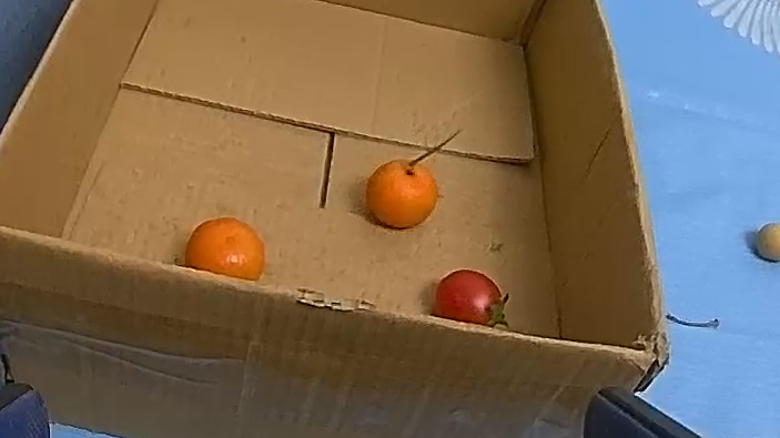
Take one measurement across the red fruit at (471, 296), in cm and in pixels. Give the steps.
True span ≈ 3.6 cm
Endpoints: (436, 291), (506, 301)
Span in pixels = √((506 - 436)² + (301 - 291)²) = 71 px
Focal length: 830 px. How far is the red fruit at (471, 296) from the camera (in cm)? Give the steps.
Distance = focal length × true span / span in pixels = 830 × 3.6 / 71 = 42.1 cm
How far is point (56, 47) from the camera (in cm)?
36.3
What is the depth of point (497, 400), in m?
0.320
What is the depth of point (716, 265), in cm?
50.5
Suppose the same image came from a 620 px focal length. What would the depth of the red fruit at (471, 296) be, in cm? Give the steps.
Distance = focal length × true span / span in pixels = 620 × 3.6 / 71 = 31.4 cm
